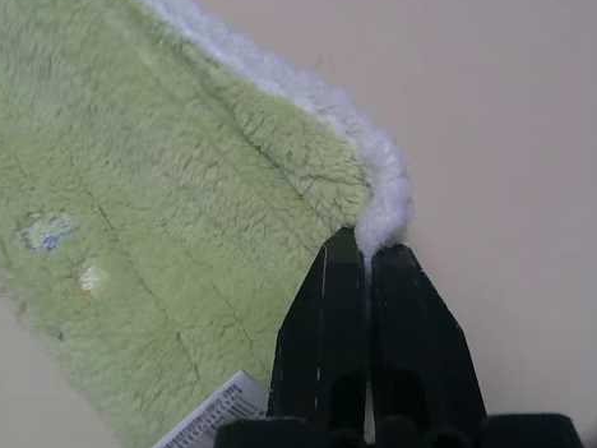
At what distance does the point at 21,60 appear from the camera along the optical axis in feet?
0.511

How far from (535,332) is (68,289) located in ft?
0.498

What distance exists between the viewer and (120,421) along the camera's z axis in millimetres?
128

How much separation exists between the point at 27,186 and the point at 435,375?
0.122 metres

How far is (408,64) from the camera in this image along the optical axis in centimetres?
21.0

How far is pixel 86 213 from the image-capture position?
142 millimetres

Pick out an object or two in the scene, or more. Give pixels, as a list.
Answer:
- white care label (207, 430)

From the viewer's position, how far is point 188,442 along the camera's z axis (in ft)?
0.370

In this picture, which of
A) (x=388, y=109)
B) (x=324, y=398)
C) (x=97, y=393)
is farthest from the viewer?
(x=388, y=109)

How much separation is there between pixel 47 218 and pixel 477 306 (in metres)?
0.141

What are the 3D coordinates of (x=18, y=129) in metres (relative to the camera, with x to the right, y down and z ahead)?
(-0.083, -0.028, 0.150)

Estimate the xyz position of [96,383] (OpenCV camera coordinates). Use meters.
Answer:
(-0.050, 0.040, 0.127)

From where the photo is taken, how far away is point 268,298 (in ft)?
0.441

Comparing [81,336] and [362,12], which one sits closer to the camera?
[81,336]

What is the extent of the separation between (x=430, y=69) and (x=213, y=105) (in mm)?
106

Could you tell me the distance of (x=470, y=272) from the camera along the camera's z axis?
0.597 ft

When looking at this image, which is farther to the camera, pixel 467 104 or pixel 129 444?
pixel 467 104

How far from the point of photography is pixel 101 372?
0.416 ft
